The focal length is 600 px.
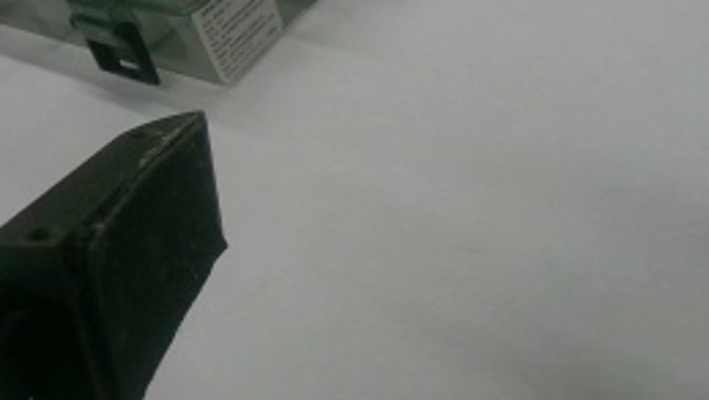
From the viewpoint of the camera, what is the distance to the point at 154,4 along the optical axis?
0.19 m

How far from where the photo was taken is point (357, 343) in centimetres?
14.3

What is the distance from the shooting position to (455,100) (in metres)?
0.19

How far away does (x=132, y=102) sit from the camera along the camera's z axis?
223mm

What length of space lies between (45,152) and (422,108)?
5.10 inches

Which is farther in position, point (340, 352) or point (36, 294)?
point (340, 352)

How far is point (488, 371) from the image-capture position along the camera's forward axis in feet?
0.43

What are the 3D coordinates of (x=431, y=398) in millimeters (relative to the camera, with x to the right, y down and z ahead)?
(17, 43, 131)

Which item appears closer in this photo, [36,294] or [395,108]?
[36,294]

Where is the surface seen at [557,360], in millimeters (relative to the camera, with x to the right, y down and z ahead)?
(44, 35, 128)

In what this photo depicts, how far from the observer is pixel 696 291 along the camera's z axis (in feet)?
0.42

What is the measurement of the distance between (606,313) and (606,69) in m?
0.09

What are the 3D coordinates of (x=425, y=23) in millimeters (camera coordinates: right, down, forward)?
(27, -66, 216)

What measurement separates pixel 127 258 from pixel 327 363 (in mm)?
76

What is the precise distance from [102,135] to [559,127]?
153 mm

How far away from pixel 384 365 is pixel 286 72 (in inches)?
4.63

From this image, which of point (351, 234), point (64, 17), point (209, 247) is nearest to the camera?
point (209, 247)

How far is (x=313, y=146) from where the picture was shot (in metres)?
0.19

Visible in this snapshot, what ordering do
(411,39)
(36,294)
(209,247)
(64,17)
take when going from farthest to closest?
(64,17)
(411,39)
(209,247)
(36,294)

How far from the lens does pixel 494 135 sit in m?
0.17

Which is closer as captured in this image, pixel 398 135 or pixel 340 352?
pixel 340 352

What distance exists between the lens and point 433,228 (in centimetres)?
15.9
